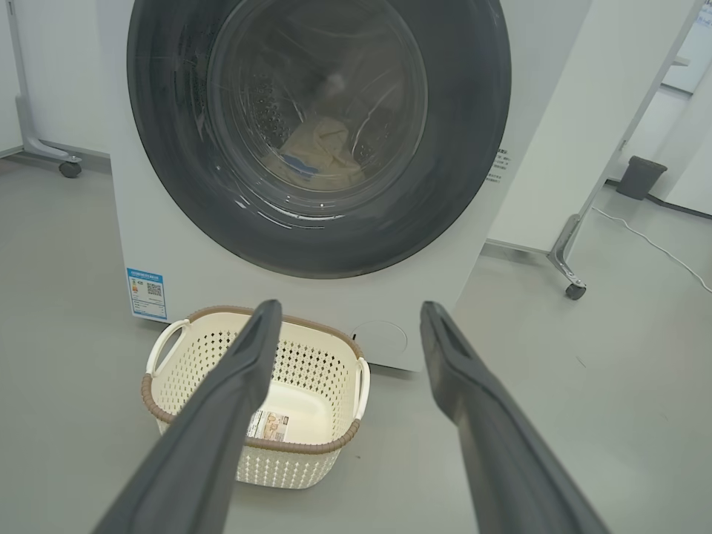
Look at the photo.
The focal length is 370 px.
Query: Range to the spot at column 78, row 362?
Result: 0.581 m
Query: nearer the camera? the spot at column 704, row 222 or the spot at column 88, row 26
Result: The spot at column 88, row 26
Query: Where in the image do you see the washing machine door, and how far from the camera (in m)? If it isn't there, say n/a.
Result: column 320, row 245, 0.535 m
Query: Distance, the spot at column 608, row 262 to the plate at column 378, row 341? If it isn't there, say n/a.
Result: n/a
